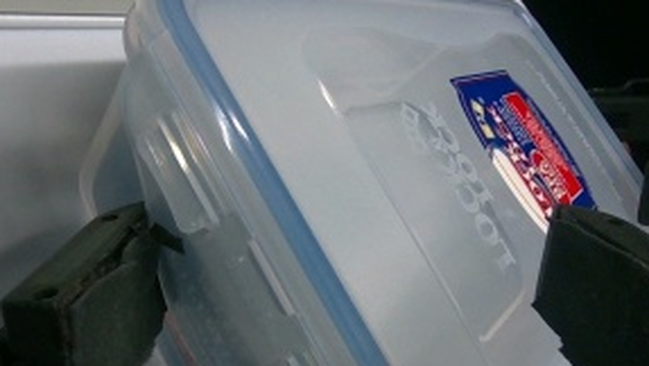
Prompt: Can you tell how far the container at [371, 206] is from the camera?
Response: 9.8 centimeters

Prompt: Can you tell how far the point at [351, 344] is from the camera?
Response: 7.3 centimeters

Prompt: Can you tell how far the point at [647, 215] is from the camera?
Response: 17.2 centimeters

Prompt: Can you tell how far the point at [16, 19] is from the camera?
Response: 13.7 centimeters

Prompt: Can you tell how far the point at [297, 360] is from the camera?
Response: 7.2 centimeters

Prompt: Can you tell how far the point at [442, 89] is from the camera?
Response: 12.7 centimeters

